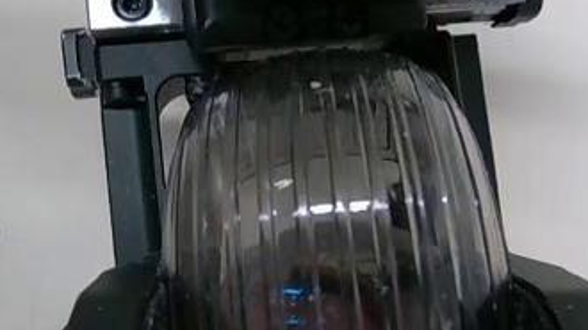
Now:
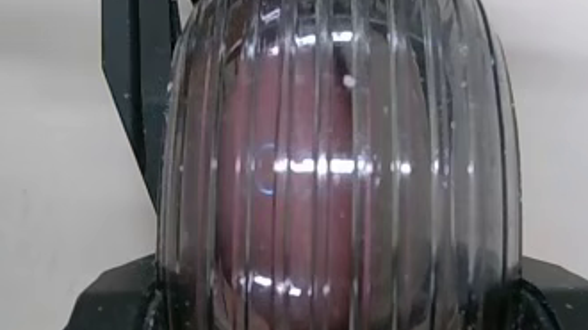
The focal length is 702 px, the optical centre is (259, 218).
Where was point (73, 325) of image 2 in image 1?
on the gripper
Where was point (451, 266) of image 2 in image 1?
moved
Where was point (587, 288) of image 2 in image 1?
on the gripper
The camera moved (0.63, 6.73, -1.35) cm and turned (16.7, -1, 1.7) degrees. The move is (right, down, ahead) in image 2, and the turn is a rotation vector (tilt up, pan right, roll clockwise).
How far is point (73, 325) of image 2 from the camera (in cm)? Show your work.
Match in image 1: it moves with the camera, so can't triangulate
Depth: about 7.4 cm
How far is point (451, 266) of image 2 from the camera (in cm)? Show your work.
Match in image 1: it moved, so can't triangulate
Depth: about 7.7 cm
